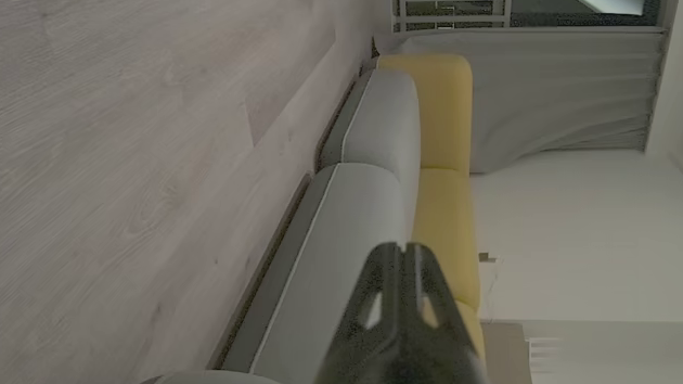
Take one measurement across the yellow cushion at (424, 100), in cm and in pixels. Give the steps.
True span ≈ 65.8 cm
Edges: (424, 54), (424, 167)
Span in pixels = 167 − 54 = 113 px
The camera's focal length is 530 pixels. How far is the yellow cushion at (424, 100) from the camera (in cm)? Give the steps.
Distance from the camera = focal length × true span ÷ span in pixels = 530 × 65.8 ÷ 113 = 308.6 cm
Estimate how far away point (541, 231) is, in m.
3.22
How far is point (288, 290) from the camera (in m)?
1.28
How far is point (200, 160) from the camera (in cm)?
110.2
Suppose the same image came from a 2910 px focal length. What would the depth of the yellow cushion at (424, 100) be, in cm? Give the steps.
Distance from the camera = focal length × true span ÷ span in pixels = 2910 × 65.8 ÷ 113 = 1694.5 cm
